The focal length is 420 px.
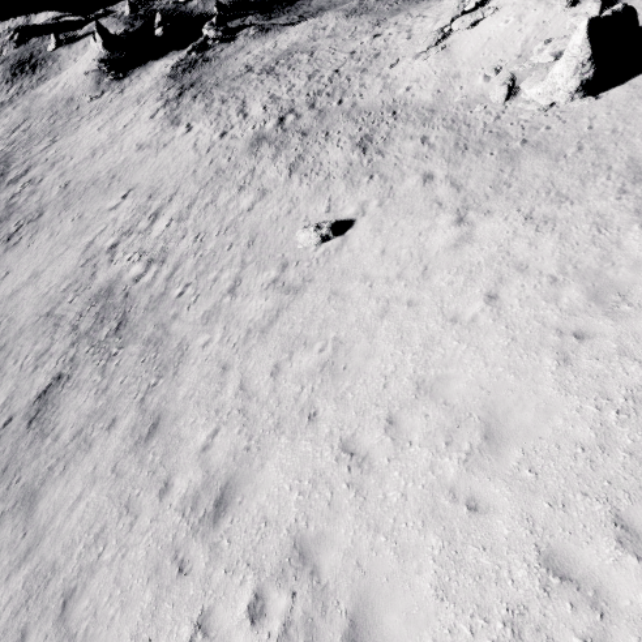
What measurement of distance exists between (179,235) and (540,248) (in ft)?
54.6

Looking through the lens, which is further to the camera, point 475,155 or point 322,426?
point 475,155

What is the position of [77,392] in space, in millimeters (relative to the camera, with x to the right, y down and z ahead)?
(-9099, 2685, 15356)

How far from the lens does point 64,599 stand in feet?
29.8

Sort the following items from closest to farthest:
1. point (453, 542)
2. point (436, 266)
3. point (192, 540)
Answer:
point (453, 542) → point (192, 540) → point (436, 266)

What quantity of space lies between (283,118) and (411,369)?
2184 cm

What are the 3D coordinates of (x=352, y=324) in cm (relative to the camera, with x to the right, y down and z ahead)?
(91, 12, 1197)

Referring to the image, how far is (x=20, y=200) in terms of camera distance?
105ft

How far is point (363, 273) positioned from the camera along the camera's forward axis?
44.6 ft

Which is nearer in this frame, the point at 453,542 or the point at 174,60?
the point at 453,542

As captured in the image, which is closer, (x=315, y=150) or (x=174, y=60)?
(x=315, y=150)

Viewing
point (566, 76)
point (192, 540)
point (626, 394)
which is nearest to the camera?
point (626, 394)

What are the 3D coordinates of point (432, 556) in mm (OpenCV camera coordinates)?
(1795, 3806, 6600)

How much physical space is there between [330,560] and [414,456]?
245 cm

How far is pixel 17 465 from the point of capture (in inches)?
530

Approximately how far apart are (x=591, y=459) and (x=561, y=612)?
7.66 ft

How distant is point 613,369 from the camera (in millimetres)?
7586

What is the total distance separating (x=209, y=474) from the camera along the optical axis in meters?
10.0

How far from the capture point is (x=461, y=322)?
10.2 metres

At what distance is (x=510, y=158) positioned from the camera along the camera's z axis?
14565 mm

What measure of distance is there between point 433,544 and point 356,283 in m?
8.20

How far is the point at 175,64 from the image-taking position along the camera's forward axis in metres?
47.3

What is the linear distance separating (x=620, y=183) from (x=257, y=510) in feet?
40.4
